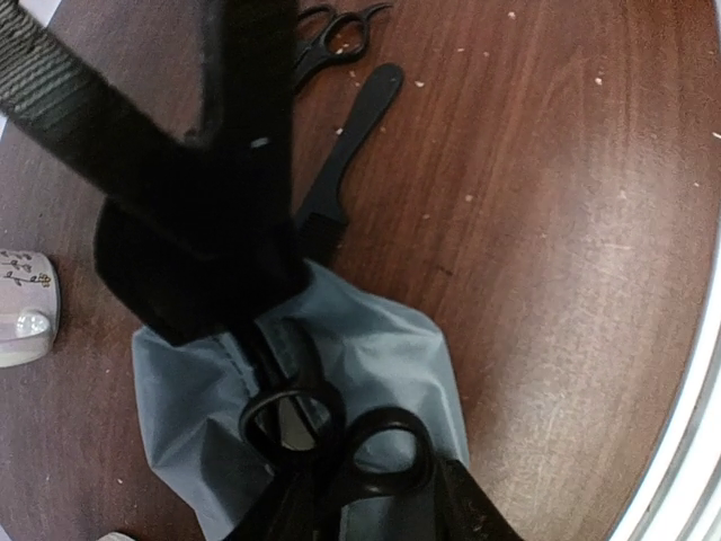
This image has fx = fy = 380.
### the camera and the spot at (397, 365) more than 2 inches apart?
yes

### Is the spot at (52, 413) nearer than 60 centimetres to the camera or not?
yes

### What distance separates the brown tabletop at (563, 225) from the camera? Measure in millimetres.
143 millimetres

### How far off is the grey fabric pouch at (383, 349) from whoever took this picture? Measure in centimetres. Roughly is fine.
10 centimetres

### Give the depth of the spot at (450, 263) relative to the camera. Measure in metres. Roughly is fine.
0.16 metres

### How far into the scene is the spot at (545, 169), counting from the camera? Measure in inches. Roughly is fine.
6 inches

